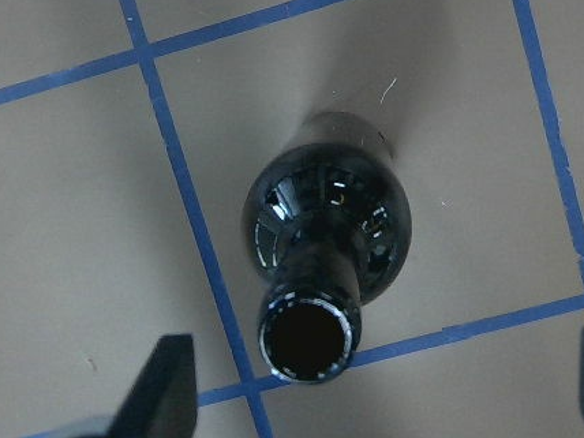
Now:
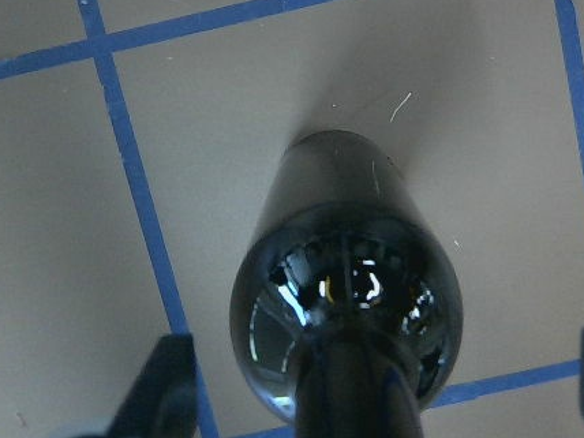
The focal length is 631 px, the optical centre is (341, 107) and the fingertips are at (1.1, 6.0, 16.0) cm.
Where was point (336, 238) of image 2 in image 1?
[315, 167]
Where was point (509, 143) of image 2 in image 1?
[482, 117]
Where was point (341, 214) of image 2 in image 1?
[319, 154]
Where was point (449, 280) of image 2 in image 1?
[401, 205]
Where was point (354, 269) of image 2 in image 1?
[326, 188]
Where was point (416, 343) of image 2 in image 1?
[369, 241]
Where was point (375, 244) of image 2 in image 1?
[346, 173]
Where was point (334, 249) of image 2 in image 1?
[313, 174]
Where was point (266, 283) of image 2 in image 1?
[263, 205]
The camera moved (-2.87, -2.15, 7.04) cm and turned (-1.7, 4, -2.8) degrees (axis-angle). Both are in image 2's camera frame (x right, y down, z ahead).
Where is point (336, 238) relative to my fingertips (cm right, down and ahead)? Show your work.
In image 1: (315, 167)
Lens distortion: small
Without the rotation = (315, 167) rotated by (1.7, -4, 2.8) degrees = (268, 146)
Shift in y = 146 - 238 = -92 px
Pixels from centre = 146 - 107 = 39 px
Depth = (focal length * move down - pixels from centre * move ahead) / shift = (631 * (-2.15) - 39 * 7.04) / (-92) = (-1356.65 - 274.56) / (-92) = -1631.21 / (-92) = 17.7 cm
Right of the camera = (x - centre x) * depth / focal length = (336 - 341) * 17.7 / 631 = -0.1 cm
Down from the camera = (y - centre y) * depth / focal length = (238 - 107) * 17.7 / 631 = 3.7 cm
Offset = (right, down, depth) - fingertips = (-0.1, 3.7, 17.7) - (1.1, 6.0, 16.0) = (-1.2, -2.3, 1.7) cm
Between the fingers? no
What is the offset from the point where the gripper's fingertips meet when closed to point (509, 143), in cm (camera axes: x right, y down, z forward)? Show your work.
In image 1: (482, 117)
Lens distortion: small
Without the rotation = (482, 117) rotated by (1.7, -4, 2.8) degrees = (436, 104)
Shift in x = 436 - 509 = -73 px
Pixels from centre = 436 - 341 = 95 px
Depth = (focal length * move right - pixels from centre * move ahead) / shift = (631 * (-2.87) - 95 * 7.04) / (-73) = (-1810.97 - 668.8) / (-73) = -2479.77 / (-73) = 34.0 cm
Right of the camera = (x - centre x) * depth / focal length = (509 - 341) * 34.0 / 631 = 9.1 cm
Down from the camera = (y - centre y) * depth / focal length = (143 - 107) * 34.0 / 631 = 1.9 cm
Offset = (right, down, depth) - fingertips = (9.1, 1.9, 34.0) - (1.1, 6.0, 16.0) = (8.0, -4.1, 18.0) cm
Between the fingers? no
